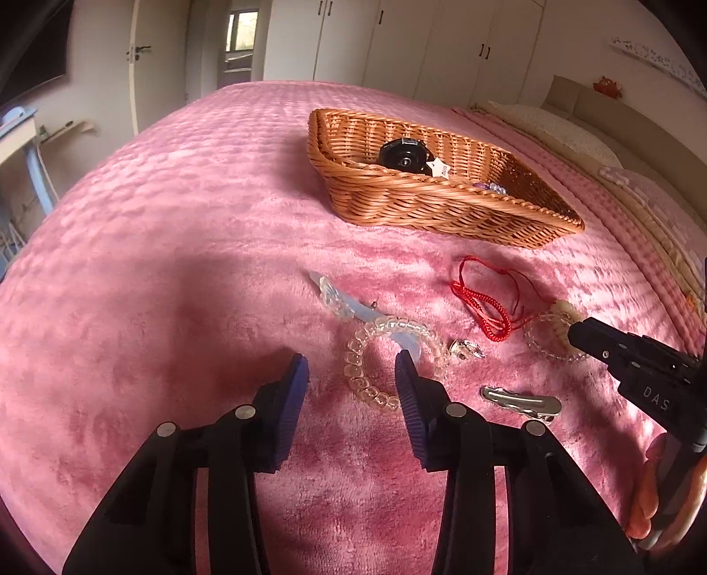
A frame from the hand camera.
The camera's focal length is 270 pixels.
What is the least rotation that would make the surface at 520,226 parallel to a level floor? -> Around 56 degrees
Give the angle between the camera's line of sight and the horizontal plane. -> Around 47 degrees
